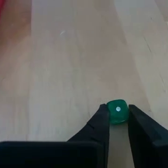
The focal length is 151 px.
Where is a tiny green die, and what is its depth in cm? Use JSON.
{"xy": [117, 112], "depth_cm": 10.7}
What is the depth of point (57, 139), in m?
0.11
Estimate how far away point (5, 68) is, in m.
0.14
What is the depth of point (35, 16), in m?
0.17
